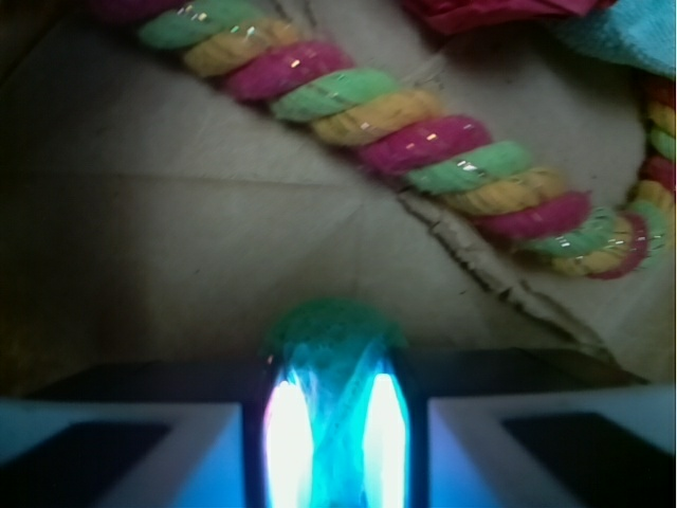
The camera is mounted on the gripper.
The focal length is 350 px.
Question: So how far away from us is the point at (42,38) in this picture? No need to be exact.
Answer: The depth is 8 cm.

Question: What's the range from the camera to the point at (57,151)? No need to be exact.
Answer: It's about 8 cm away.

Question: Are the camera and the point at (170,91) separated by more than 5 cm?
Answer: yes

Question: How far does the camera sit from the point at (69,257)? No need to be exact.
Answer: About 9 cm.

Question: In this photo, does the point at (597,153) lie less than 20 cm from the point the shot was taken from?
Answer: yes

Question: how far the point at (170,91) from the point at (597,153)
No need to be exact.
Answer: Estimated: 13 cm.

